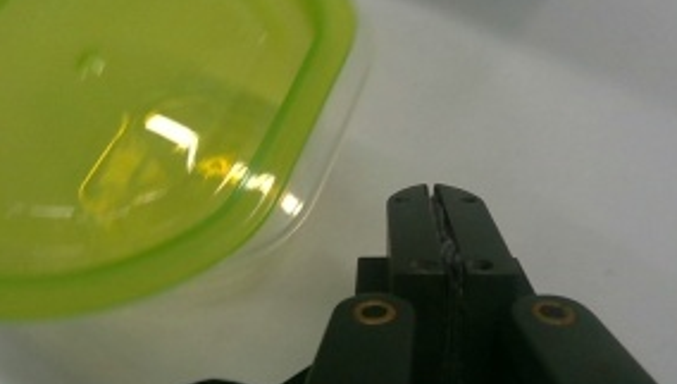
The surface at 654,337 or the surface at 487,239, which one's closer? surface at 487,239
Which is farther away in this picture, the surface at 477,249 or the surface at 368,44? surface at 368,44
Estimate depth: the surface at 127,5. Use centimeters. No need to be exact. 17
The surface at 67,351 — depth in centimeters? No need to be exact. 15
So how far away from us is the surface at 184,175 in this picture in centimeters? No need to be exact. 13
